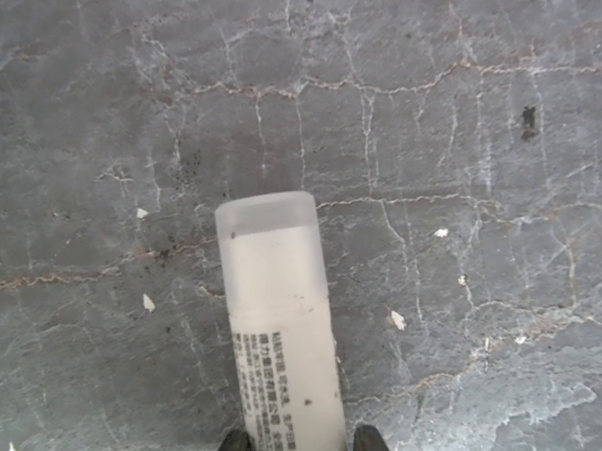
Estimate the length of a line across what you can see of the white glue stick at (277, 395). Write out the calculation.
Real span ~ 2.3 cm
Opposite edges: (242, 401), (339, 387)
Span in pixels = sqrt((339 - 242)**2 + (401 - 387)**2) = 98 px
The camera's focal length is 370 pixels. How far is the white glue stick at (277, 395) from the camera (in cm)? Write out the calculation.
Depth = focal length * real span / span in pixels = 370 * 2.3 / 98 = 8.7 cm
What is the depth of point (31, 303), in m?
0.109
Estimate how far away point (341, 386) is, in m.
0.109
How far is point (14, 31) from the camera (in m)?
0.108
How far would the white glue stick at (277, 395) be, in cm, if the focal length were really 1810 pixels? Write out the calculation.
Depth = focal length * real span / span in pixels = 1810 * 2.3 / 98 = 42.5 cm
